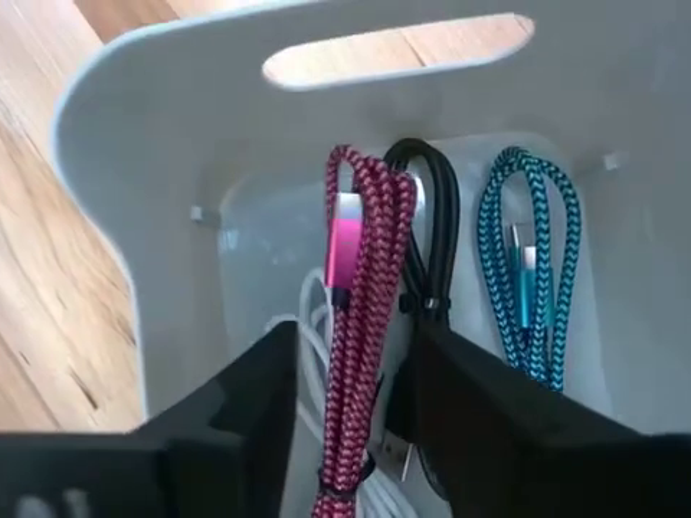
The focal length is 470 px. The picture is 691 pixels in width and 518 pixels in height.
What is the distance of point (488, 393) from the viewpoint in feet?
0.234

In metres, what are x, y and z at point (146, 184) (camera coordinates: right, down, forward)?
(-0.048, -0.018, 0.109)

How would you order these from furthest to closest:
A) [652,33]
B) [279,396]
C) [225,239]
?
[225,239] > [652,33] > [279,396]

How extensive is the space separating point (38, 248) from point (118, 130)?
0.103 metres

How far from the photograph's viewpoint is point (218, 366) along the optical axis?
0.146 m

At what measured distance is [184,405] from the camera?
0.064m

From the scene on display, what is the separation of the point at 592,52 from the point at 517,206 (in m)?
0.052

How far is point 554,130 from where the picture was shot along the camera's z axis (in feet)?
0.463

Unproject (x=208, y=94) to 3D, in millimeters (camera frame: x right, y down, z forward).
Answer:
(-32, -38, 106)

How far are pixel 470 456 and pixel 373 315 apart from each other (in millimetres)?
41

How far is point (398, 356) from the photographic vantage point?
149mm

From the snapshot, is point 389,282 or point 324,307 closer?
point 389,282

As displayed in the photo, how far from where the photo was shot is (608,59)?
4.32 inches

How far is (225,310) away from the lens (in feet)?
0.518

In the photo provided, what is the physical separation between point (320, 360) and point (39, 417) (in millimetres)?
111

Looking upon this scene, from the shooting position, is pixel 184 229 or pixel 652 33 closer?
pixel 652 33

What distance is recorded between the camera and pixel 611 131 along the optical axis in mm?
131
